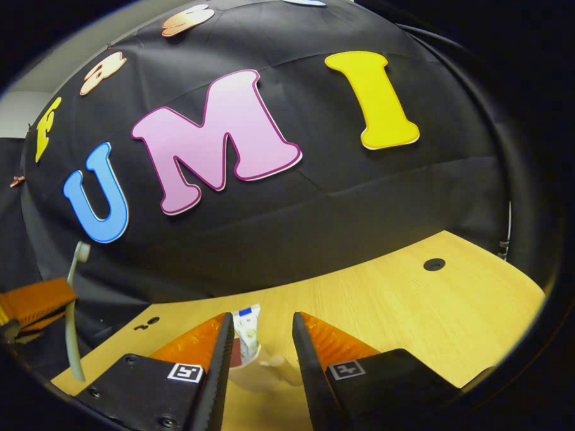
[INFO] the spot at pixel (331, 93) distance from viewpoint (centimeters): 38
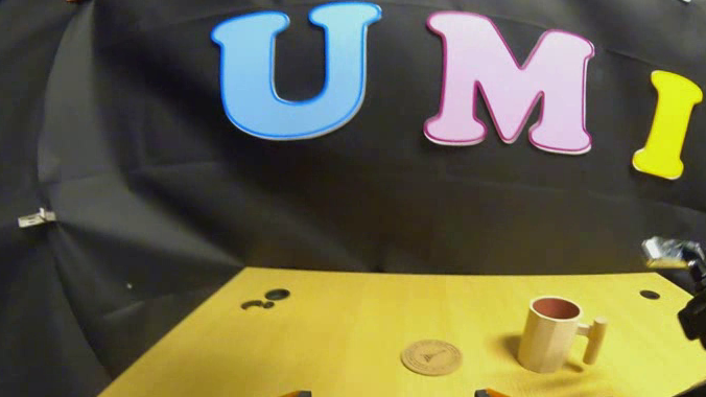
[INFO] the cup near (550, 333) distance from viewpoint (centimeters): 33
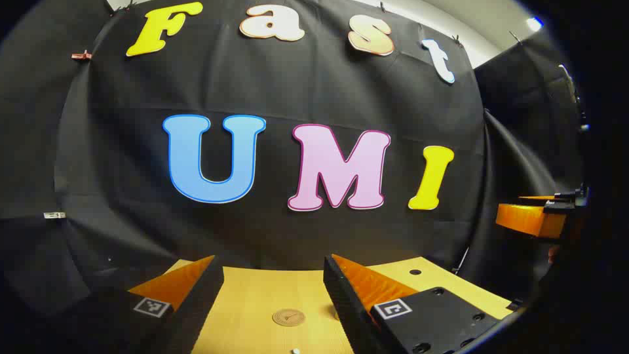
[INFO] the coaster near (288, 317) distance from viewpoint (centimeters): 49
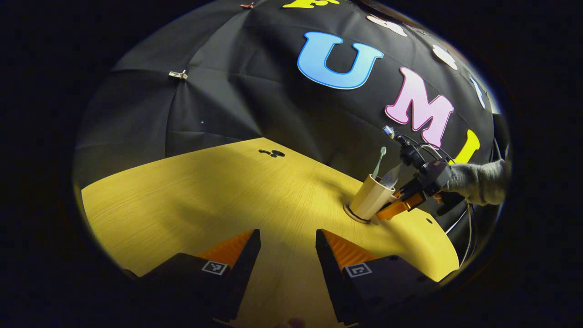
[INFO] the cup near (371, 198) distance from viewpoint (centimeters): 29
